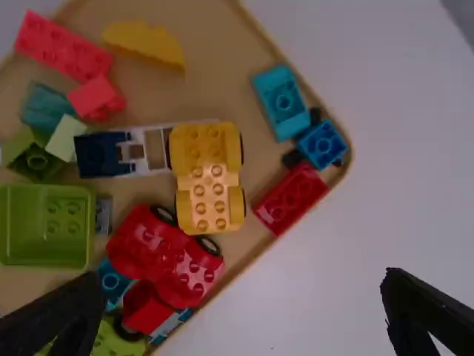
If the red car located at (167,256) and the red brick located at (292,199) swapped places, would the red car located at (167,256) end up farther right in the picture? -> Yes.
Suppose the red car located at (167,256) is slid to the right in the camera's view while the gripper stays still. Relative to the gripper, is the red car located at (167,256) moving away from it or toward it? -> Toward it.
